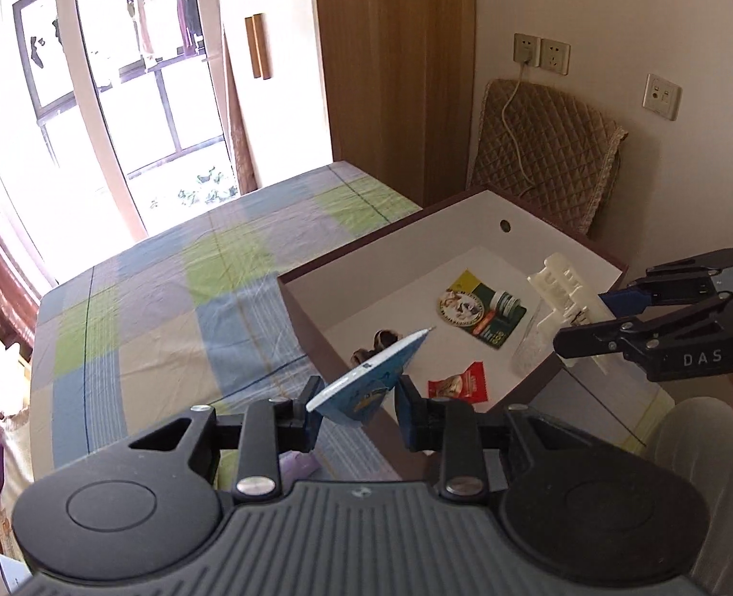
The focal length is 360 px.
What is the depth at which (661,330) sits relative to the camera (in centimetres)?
13.2

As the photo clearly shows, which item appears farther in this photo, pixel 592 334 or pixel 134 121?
pixel 134 121

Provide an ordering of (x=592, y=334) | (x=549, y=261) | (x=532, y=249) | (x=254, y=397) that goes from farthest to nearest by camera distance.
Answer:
1. (x=532, y=249)
2. (x=254, y=397)
3. (x=549, y=261)
4. (x=592, y=334)

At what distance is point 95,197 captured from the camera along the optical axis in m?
1.41

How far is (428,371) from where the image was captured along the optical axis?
417 millimetres

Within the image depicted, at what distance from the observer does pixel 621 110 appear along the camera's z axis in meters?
0.59

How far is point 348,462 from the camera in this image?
346 mm

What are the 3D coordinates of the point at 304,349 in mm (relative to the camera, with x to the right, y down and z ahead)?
(-78, 65, 444)

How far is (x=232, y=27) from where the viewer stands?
0.97 m

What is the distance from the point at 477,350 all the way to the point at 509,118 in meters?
0.72

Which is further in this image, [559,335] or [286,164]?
[286,164]

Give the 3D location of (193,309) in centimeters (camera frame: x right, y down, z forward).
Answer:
(-27.0, 1.7, 51.4)

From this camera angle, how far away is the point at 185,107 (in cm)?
250.6

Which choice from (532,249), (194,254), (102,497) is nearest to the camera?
(102,497)

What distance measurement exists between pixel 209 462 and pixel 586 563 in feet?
0.27

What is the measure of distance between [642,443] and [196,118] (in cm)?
344.8

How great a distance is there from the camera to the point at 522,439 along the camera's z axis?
74 mm

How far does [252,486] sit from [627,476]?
77 mm

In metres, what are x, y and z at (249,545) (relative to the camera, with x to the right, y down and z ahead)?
(-0.018, 0.040, 0.045)

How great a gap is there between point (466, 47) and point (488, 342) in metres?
0.88

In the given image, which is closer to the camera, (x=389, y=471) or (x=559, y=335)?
(x=559, y=335)

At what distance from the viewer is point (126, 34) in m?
1.41

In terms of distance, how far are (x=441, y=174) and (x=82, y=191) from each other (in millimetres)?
1734
